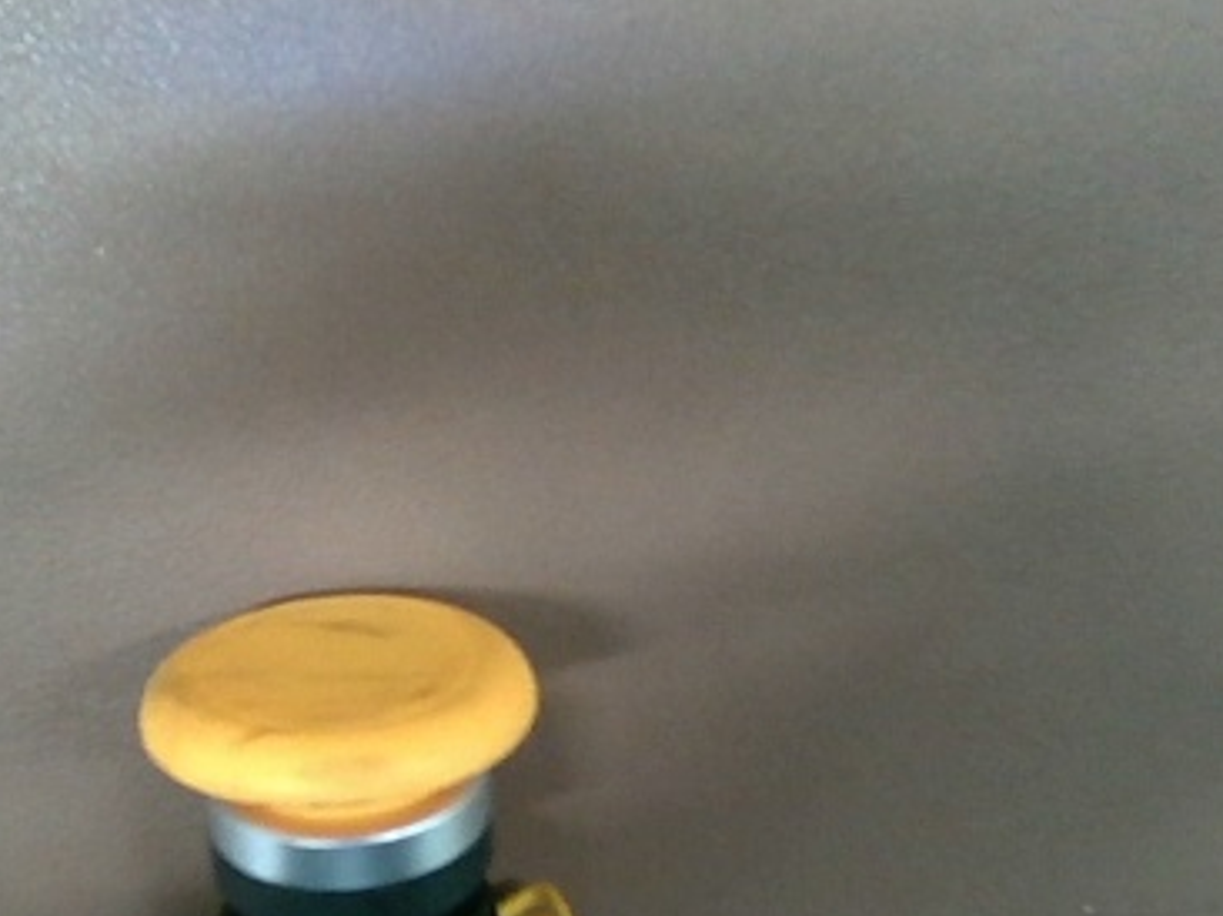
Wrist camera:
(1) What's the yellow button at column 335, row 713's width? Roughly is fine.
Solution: Around 0.04 meters.
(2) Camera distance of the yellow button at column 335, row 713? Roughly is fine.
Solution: Around 0.12 meters.
